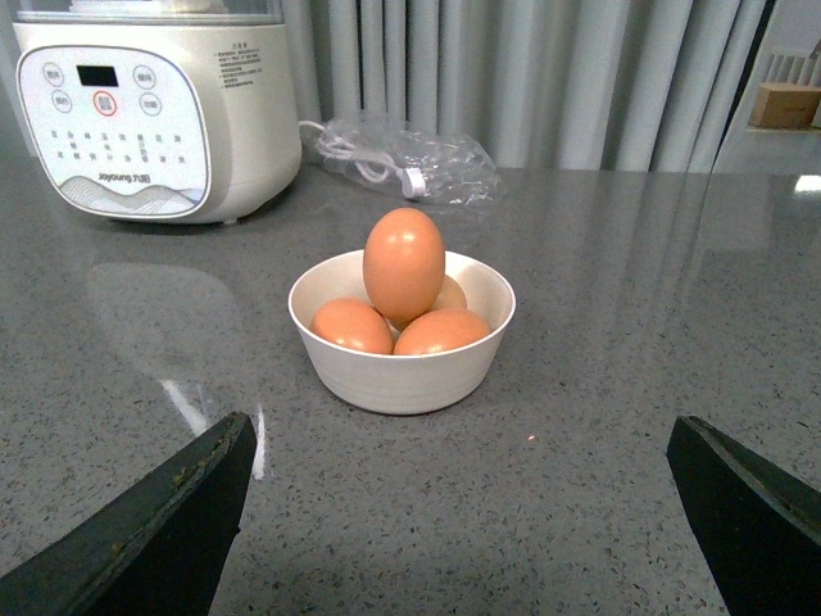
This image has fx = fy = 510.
Seen from the wrist camera, the egg at (x=404, y=263) is offset from the fingertips by 0.5in to the left.
The approach-axis offset between the TCP and the egg at (x=404, y=263) is 6.1in.
Measured left/right from the fingertips, the bowl at (x=400, y=377) sits 0.5in to the left.
The axial distance from the jaws to the bowl at (x=400, y=377) is 4.4in.
